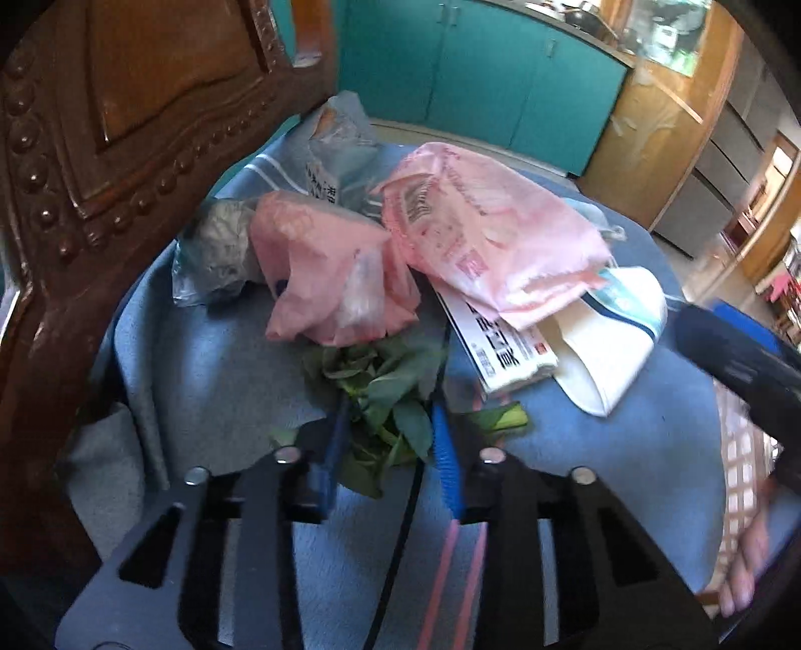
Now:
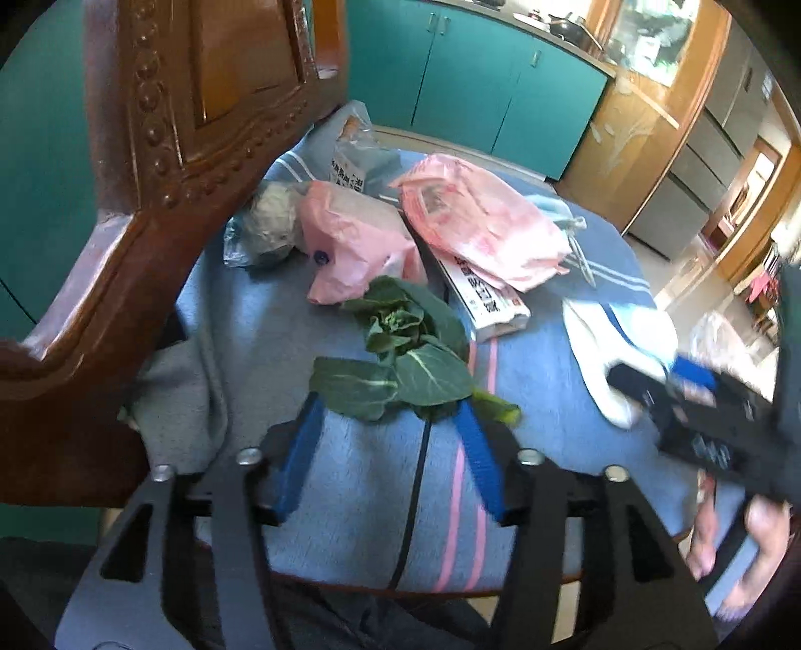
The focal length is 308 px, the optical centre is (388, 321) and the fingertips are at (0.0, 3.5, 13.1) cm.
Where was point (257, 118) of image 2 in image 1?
[202, 119]
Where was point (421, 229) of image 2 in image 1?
[401, 245]
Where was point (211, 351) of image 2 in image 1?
[151, 419]
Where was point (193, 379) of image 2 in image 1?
[125, 458]
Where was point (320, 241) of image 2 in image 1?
[276, 269]
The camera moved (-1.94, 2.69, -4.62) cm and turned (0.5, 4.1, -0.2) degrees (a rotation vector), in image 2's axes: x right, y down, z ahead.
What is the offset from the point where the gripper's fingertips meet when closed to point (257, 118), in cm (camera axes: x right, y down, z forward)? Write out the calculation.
Match in image 1: (202, 119)
Lens distortion: too large to triangulate
Estimated depth ≈ 13.9 cm
Right of the camera ≈ -7.6 cm
Down from the camera ≈ -11.9 cm
From the fingertips = (right, down, depth) − fingertips = (-7.6, -11.9, 13.9) − (0.0, 3.5, 13.1) = (-7.6, -15.4, 0.8) cm
Between the fingers? no
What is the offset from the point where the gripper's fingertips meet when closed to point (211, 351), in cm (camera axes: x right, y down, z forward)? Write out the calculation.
Match in image 1: (151, 419)
Lens distortion: too large to triangulate
Estimated depth ≈ 13.5 cm
Right of the camera ≈ -8.8 cm
Down from the camera ≈ 1.5 cm
From the fingertips = (right, down, depth) − fingertips = (-8.8, 1.5, 13.5) − (0.0, 3.5, 13.1) = (-8.8, -2.0, 0.4) cm
Between the fingers? no
